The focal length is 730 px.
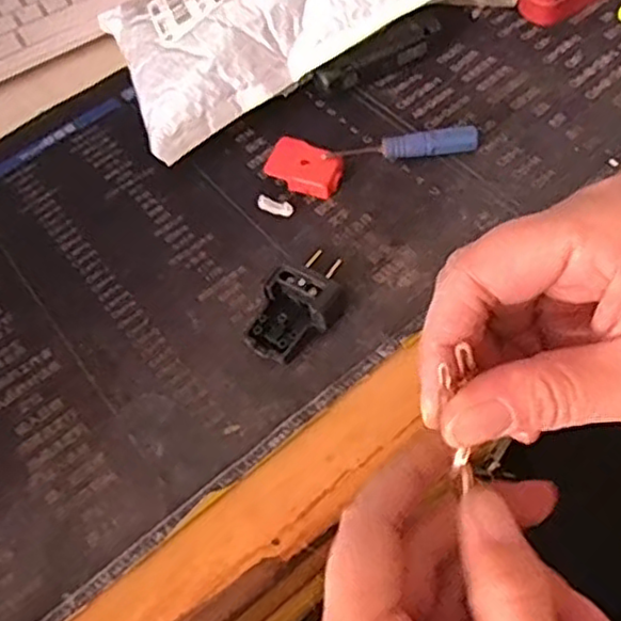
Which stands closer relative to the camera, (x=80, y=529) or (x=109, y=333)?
(x=80, y=529)

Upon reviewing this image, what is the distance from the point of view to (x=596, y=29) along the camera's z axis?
1.440 ft

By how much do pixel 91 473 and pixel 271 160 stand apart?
189mm

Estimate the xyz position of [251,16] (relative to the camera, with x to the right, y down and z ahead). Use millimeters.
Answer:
(-34, -170, 417)

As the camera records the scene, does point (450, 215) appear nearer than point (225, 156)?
Yes

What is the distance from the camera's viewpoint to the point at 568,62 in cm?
43.0

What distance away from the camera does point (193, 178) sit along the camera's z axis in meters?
0.43

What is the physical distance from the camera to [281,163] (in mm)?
409

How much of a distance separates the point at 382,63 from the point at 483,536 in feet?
1.06

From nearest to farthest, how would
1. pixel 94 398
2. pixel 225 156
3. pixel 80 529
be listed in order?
pixel 80 529
pixel 94 398
pixel 225 156

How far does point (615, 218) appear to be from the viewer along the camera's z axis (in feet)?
0.61

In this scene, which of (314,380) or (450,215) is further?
(450,215)

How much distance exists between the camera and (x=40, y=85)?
0.50 m

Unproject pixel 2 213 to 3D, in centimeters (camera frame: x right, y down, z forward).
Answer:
(-18.3, -5.8, 44.7)

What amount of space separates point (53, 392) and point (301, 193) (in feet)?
0.54

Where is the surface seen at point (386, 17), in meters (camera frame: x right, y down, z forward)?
(0.045, -0.173, 0.421)

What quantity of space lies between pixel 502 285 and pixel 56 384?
256 millimetres

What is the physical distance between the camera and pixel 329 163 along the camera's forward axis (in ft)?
1.33

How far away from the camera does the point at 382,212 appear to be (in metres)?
0.40

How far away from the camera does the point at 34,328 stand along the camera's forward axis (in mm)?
395

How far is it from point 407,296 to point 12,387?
0.20 m

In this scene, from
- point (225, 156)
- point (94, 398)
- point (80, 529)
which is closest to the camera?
point (80, 529)
